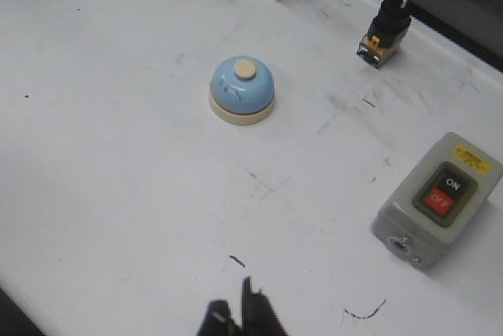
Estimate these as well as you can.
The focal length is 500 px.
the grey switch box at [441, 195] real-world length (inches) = 4.2
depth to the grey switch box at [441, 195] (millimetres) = 378
